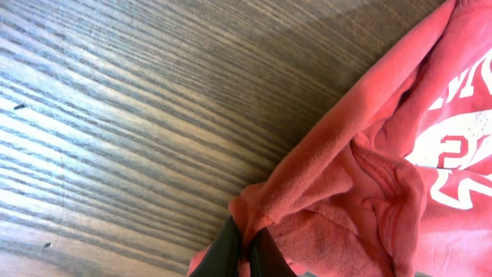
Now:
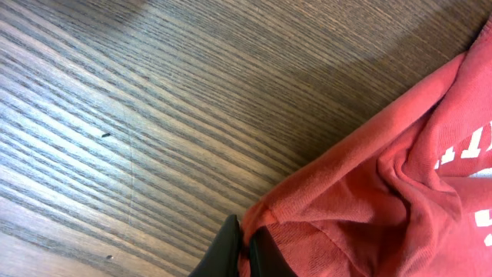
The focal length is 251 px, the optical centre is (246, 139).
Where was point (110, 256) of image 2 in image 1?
[48, 244]
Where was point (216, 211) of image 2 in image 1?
[164, 185]
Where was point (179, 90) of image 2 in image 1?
[104, 50]
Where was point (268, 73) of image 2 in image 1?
[207, 29]
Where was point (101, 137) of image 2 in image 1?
[14, 109]
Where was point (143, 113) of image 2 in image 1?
[63, 79]
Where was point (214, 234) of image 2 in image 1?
[164, 210]
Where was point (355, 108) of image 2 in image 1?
[304, 68]
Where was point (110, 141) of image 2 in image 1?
[26, 114]
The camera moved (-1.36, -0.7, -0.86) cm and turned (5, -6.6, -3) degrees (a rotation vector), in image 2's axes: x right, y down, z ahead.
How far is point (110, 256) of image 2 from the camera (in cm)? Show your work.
Same point in image 1: (48, 244)
Lens distortion: small
Without the rotation = (48, 244) rotated by (-5, 6.6, 3) degrees = (80, 251)
Shift in x = 80 - 110 = -30 px
Pixels from centre = 80 - 246 = -166 px
Depth = (focal length * move right - pixels from centre * move ahead) / shift = (251 * (-1.36) - (-166) * (-0.86)) / (-30) = (-341.36 - 142.76) / (-30) = -484.12 / (-30) = 16.1 cm
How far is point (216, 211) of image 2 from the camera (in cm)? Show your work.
Same point in image 1: (164, 185)
Lens distortion: small
Without the rotation = (164, 185) rotated by (-5, 6.6, 3) degrees = (191, 203)
Shift in x = 191 - 216 = -25 px
Pixels from centre = 191 - 246 = -55 px
Depth = (focal length * move right - pixels from centre * move ahead) / shift = (251 * (-1.36) - (-55) * (-0.86)) / (-25) = (-341.36 - 47.3) / (-25) = -388.66 / (-25) = 15.5 cm
